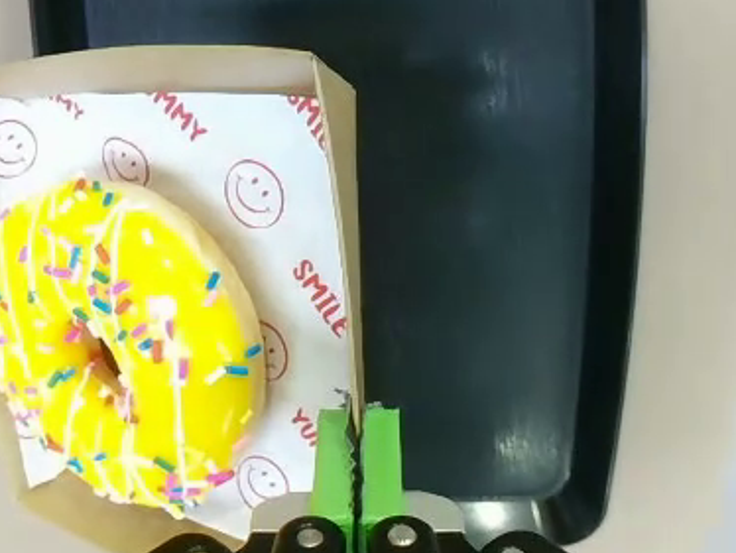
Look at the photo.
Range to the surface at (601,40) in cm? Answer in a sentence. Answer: The surface at (601,40) sits about 31.0 cm away.
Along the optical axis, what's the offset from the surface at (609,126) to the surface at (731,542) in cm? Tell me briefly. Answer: About 113.3 cm further away.
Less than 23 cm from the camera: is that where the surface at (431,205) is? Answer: Nope.
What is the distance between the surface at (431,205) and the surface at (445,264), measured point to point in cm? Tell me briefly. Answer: 3.1 cm
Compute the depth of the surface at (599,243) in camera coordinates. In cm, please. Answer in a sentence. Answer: The surface at (599,243) sits about 34.3 cm away.
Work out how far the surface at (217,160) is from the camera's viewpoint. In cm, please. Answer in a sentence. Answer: It's 16.2 cm away.
